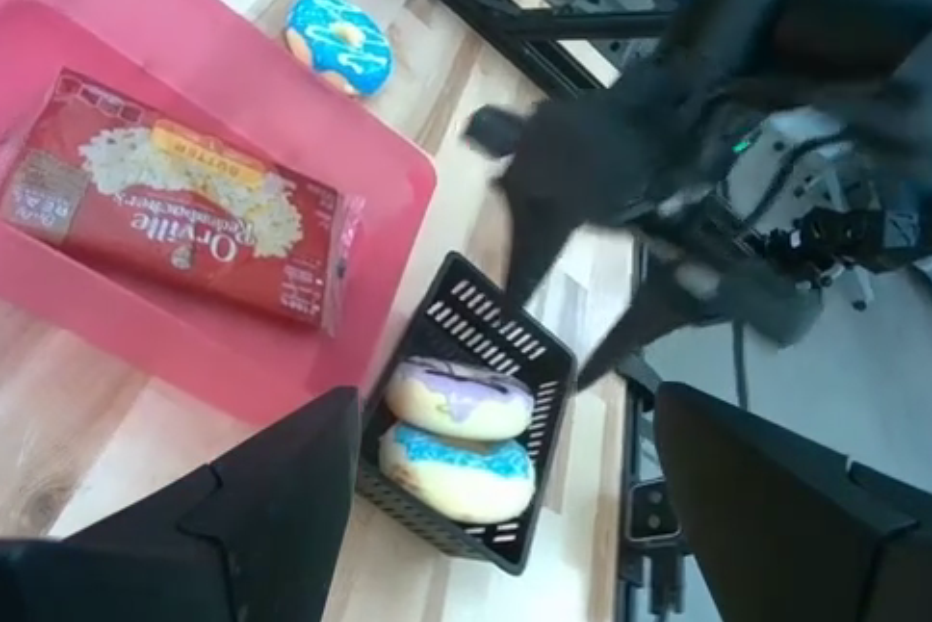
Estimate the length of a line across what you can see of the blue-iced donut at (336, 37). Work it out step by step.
True size ≈ 8.1 cm
Edge pixels: (293, 7), (387, 78)
Size in the image = sqrt((387 - 293)^2 + (78 - 7)^2) = 118 px
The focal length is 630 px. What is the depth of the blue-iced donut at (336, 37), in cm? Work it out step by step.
Distance from the camera = focal length * true size / size in the image = 630 * 8.1 / 118 = 43.2 cm
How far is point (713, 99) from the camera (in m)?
0.25
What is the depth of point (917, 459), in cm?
301.1
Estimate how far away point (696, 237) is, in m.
0.27
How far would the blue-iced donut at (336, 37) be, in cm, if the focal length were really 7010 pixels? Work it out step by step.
Distance from the camera = focal length * true size / size in the image = 7010 * 8.1 / 118 = 481.2 cm
